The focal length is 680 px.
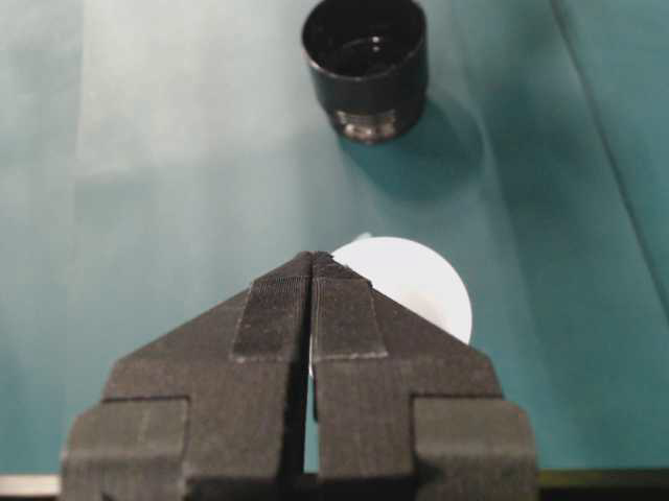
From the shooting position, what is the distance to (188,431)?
3.03 inches

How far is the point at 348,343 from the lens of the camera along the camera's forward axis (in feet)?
0.306

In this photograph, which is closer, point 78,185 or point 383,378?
point 383,378

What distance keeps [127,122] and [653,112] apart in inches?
13.21

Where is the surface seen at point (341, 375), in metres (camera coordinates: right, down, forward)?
(0.001, 0.014, 0.085)

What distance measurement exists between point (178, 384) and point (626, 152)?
1.227 feet

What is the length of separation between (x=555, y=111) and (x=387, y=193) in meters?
0.115

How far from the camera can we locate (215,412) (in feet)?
0.261

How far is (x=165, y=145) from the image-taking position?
1.470 feet

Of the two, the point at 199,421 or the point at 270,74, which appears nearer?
the point at 199,421

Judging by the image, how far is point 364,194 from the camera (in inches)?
16.15

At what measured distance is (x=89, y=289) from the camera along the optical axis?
16.27 inches

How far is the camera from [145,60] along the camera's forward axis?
0.481m

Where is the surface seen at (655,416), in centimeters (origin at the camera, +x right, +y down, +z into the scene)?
(16.1, 7.8, 33.5)

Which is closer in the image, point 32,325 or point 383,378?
point 383,378

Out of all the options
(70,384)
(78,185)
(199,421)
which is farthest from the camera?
(78,185)

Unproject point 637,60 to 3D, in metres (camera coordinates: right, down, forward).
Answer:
(0.190, -0.124, 0.421)

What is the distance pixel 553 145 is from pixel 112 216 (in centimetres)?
27.6

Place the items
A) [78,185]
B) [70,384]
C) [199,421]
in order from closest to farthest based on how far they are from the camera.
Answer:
[199,421]
[70,384]
[78,185]

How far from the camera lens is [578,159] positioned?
0.398 m

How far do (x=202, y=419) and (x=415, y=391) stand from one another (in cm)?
2.6

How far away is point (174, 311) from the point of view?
39.8 centimetres

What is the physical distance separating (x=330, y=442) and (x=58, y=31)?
51.4 cm
